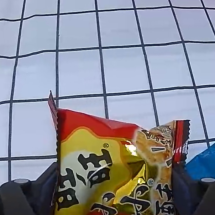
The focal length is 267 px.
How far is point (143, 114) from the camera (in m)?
0.210
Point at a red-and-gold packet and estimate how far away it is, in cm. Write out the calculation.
Pixel: (114, 169)
Opposite edges: (59, 171), (171, 173)
Size in pixels = √((171 − 59)² + (173 − 171)²) = 112 px
Real size ≈ 5.5 cm
Depth = focal length × real size / size in pixels = 267 × 5.5 / 112 = 13.1 cm
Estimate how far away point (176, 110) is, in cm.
21.2
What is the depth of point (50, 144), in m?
0.196
